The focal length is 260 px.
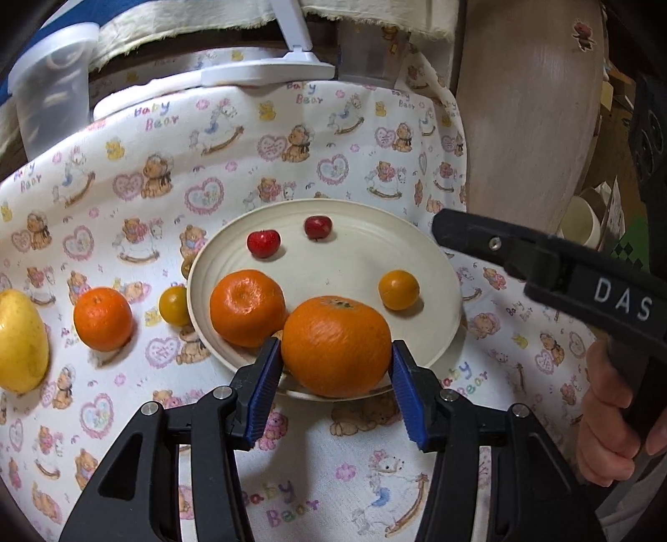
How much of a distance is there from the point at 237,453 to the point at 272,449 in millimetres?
20

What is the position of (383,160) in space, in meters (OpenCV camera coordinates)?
(0.057, -0.126, 0.269)

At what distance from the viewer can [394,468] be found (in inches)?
4.05

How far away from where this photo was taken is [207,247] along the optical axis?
18.5cm

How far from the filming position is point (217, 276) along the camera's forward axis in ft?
0.596

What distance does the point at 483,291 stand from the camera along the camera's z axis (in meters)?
0.224

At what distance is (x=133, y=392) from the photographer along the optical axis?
11.4 cm

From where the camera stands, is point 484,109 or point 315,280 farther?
point 484,109

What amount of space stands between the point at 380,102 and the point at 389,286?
21.5 centimetres

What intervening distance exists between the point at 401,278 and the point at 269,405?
0.390 feet

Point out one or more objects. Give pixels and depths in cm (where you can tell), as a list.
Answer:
- cream plate (355, 267): 21.2 cm
- large orange (336, 346): 9.6 cm
- small orange fruit (398, 290): 16.8 cm
- mandarin (246, 307): 13.2 cm
- yellow apple (19, 340)
- small yellow fruit (175, 306): 14.7 cm

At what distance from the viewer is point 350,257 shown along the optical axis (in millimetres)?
221

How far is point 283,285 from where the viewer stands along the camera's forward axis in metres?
0.192

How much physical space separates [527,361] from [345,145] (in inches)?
10.83

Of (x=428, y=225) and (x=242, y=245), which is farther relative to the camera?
(x=428, y=225)

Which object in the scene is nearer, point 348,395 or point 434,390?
point 434,390

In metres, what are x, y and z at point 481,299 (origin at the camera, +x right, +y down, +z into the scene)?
(0.142, 0.026, 0.216)

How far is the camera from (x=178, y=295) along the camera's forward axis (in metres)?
0.150
